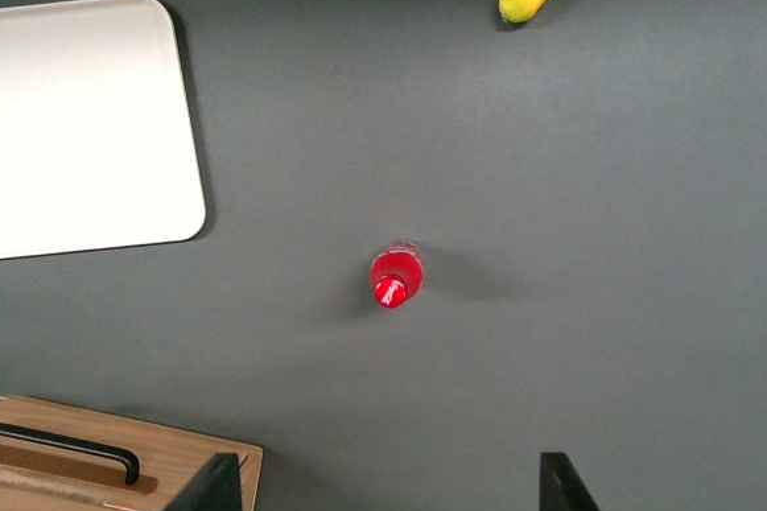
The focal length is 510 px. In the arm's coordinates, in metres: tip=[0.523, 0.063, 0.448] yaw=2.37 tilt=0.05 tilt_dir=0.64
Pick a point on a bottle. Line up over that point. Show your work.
Bottle: at (398, 272)
Going straight down, the gripper lands at: (410, 284)
Gap right in the picture ≈ -0.010 m
Gap up in the picture ≈ 0.011 m
Picture right, in the arm's axes = (cos(yaw), sin(yaw)) = (cos(2.37), sin(2.37)) = (-0.717, 0.697)
Picture up, in the arm's axes = (-sin(yaw), cos(yaw)) = (-0.697, -0.717)
Move = gap right · picture right + gap up · picture up = -0.010 · (-0.717, 0.697) + 0.011 · (-0.697, -0.717) = (0.000, -0.015) m
Goal = tip + move = (0.523, 0.063) + (0.000, -0.015) = (0.523, 0.048) m
Distance to move = √(0.000² + (-0.015)²) = 0.015 m
Lined up before the move (within 0.02 m)? 0.015 < 0.02, so yes
